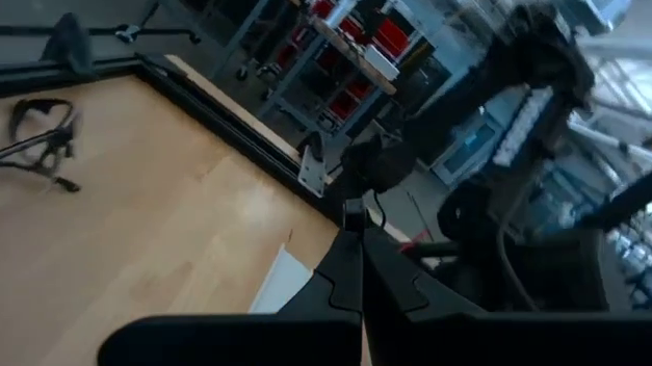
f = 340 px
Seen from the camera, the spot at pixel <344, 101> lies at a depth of 135.8 inches.
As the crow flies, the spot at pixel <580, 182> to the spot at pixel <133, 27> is 210.4 inches.
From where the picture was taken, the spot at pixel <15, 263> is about 8.1 inches away.
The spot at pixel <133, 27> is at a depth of 90.5 inches.
